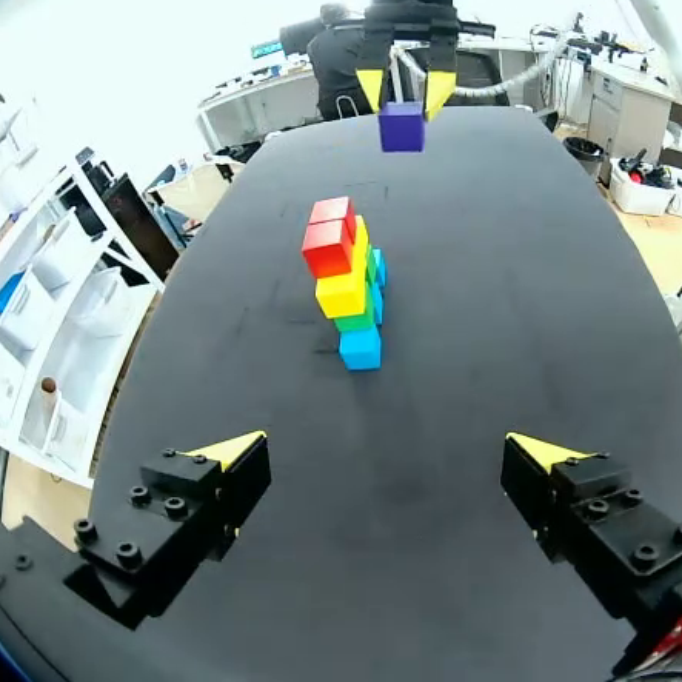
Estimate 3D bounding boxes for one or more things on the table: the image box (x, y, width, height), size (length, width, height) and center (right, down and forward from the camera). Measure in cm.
- blue cube: [339, 326, 43, 45], [3.3, 2.2, 3.2], [1.9, 1.0, 28.4] cm

